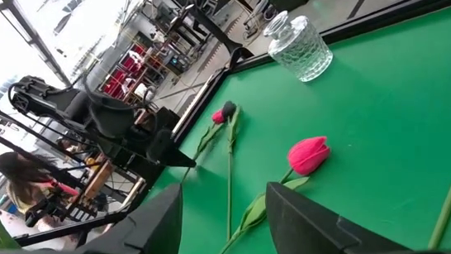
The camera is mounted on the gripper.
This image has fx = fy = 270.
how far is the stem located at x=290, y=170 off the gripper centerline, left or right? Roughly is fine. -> Right by 0.10 m.
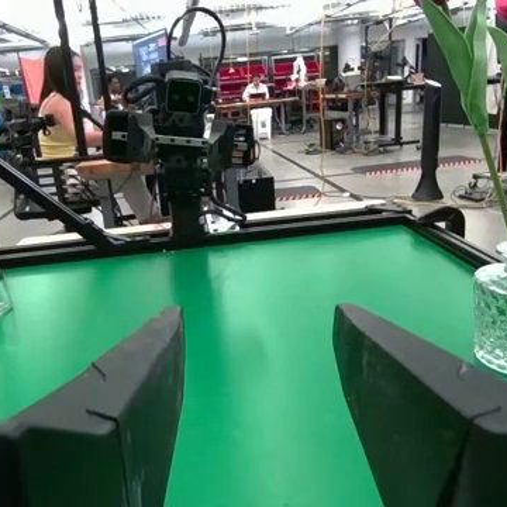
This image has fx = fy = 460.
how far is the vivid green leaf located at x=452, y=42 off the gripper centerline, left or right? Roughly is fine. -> Right by 0.17 m.
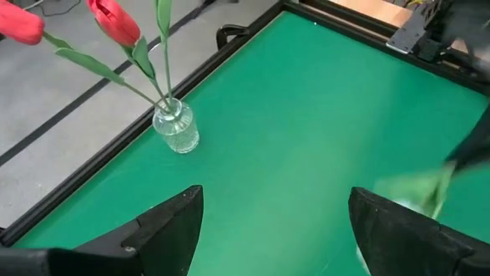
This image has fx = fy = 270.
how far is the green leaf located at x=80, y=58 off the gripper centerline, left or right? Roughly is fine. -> Left by 0.20 m.
